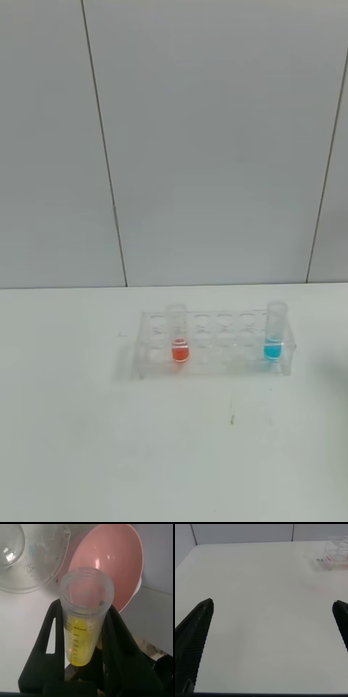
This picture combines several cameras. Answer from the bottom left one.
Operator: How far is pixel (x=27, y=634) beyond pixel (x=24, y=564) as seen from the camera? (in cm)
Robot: 4.9
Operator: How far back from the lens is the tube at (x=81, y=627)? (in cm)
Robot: 10.8
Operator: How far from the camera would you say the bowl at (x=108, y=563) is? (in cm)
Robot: 29.3
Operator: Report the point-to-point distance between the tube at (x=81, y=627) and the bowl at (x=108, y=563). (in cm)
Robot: 21.4
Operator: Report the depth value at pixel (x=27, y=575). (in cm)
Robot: 23.2
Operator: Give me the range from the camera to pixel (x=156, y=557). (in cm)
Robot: 33.7
